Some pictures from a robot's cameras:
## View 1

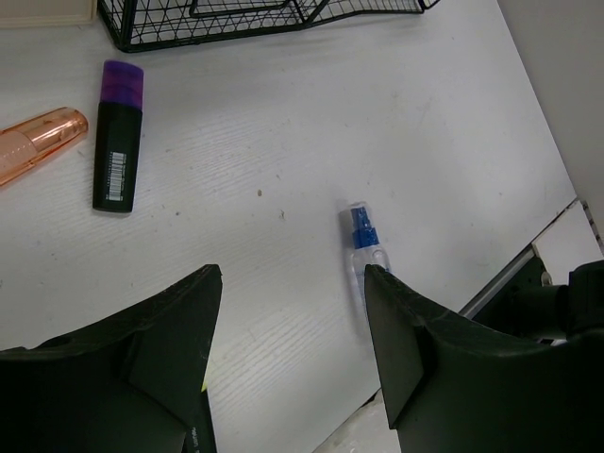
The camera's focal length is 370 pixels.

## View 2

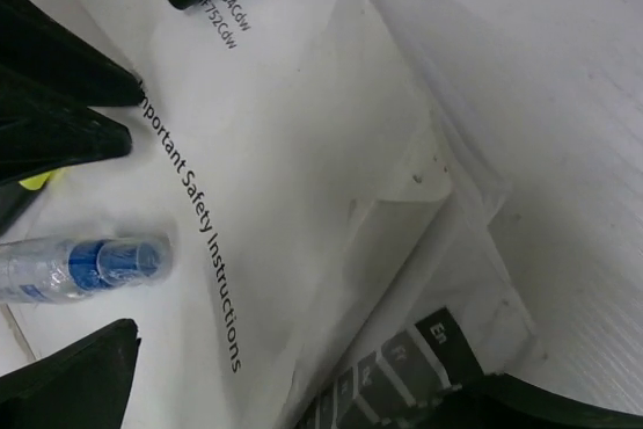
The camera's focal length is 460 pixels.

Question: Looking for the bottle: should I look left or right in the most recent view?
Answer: left

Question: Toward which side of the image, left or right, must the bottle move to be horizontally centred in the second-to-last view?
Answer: right

